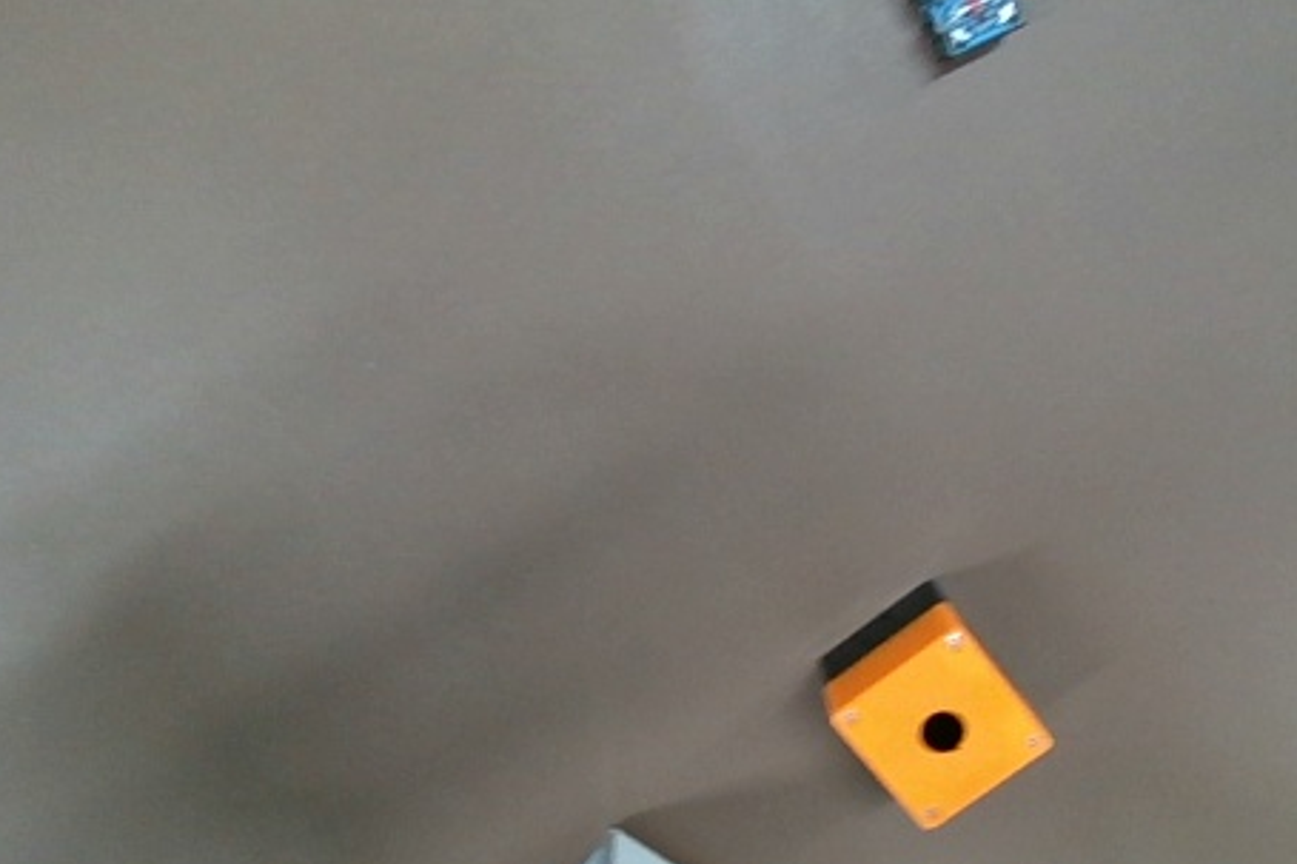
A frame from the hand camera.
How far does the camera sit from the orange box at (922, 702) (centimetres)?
49.7cm.
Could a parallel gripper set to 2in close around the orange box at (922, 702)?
No.
